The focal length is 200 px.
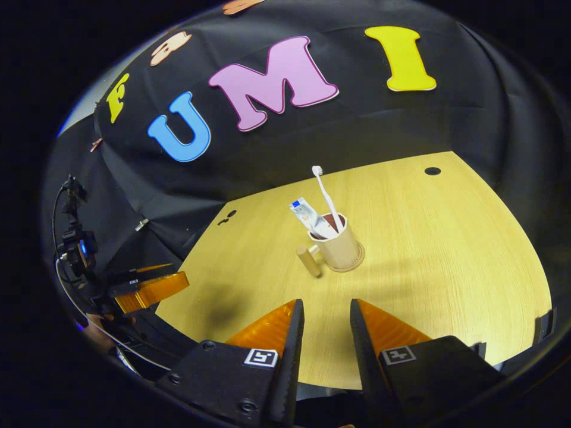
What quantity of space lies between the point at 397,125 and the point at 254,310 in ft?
2.485

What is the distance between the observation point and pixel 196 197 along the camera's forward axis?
0.945 m

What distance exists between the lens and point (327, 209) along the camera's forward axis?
576 mm

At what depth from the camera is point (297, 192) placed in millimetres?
759

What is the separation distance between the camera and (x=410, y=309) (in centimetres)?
22.5

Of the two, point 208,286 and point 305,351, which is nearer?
point 305,351

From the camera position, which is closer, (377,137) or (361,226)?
(361,226)

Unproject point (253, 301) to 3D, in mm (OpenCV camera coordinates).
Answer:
(-86, 242, 420)

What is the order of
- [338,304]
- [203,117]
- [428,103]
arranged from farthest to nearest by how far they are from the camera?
[203,117]
[428,103]
[338,304]

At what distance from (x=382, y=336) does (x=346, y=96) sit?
64.9cm

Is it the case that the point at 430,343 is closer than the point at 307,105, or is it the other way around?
the point at 430,343

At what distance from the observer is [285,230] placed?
23.25 inches

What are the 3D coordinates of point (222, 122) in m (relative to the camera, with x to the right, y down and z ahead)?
(-0.253, -0.389, 0.621)

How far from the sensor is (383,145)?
0.574 meters

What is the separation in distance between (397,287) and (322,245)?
0.166 m

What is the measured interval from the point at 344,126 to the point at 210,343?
681 mm

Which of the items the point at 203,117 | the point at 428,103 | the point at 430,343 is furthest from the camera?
the point at 203,117

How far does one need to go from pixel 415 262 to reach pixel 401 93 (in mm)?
564

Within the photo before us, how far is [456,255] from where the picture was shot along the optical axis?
0.241 m

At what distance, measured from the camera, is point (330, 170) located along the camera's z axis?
72.5 centimetres

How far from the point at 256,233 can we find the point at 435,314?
582 mm

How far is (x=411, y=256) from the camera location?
303 millimetres

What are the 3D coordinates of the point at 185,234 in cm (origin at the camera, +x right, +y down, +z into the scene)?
(-61.3, 13.3, 103.5)
